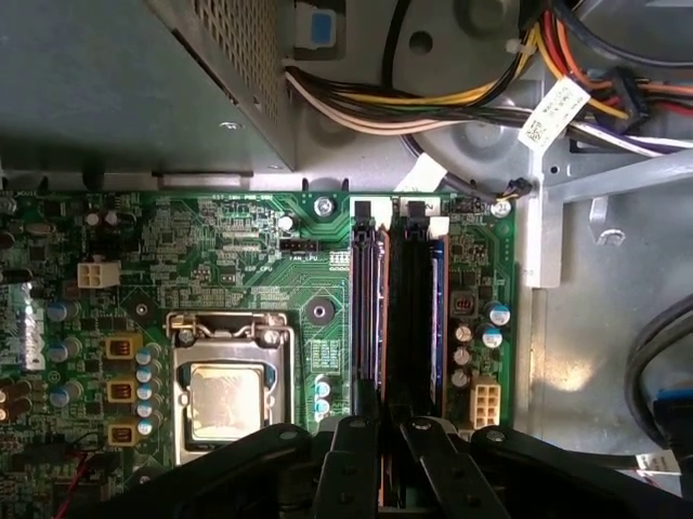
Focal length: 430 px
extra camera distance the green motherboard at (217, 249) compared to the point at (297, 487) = 8 cm
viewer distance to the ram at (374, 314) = 17 cm
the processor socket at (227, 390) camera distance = 18 cm
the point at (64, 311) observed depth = 17 cm
